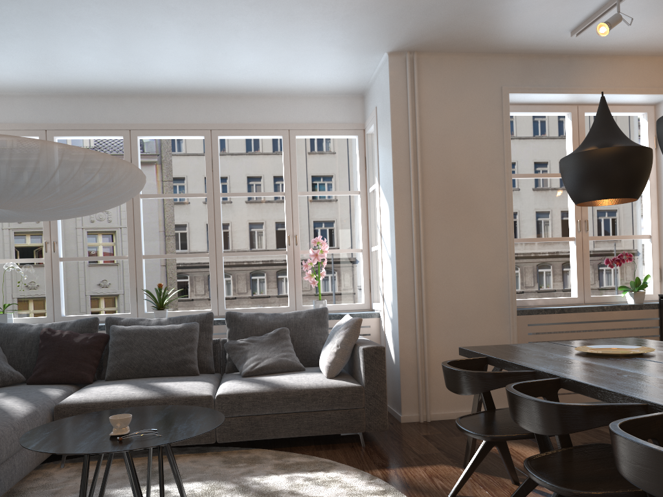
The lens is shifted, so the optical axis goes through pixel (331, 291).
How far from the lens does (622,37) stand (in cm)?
418

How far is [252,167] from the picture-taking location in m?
59.1

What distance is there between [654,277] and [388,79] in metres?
2.80

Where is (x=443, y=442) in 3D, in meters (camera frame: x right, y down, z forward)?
(0.74, 0.99, 3.76)

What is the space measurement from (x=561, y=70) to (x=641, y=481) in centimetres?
398

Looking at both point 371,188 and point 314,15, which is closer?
point 314,15

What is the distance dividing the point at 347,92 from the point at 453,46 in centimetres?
120

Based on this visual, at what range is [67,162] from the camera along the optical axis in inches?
88.3

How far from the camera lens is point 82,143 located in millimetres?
58274

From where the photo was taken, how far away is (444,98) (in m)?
4.36

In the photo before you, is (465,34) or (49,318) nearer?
(465,34)

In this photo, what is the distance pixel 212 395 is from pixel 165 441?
1350 millimetres

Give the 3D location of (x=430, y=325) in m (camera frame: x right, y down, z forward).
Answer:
(0.76, 0.26, 4.36)

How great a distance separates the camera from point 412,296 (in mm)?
4336

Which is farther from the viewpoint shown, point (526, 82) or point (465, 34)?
point (526, 82)

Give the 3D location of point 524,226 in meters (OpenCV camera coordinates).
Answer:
(16.79, -5.63, 49.75)

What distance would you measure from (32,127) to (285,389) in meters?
3.24

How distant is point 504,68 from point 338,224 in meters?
53.9

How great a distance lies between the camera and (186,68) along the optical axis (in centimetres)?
445

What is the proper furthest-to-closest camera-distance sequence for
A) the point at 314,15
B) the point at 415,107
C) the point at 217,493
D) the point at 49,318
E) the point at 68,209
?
the point at 49,318, the point at 415,107, the point at 314,15, the point at 217,493, the point at 68,209

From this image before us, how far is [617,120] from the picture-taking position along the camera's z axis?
159 ft

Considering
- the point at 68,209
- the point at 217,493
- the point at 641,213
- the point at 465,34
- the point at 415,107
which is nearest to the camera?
the point at 68,209

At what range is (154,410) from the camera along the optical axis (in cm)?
283
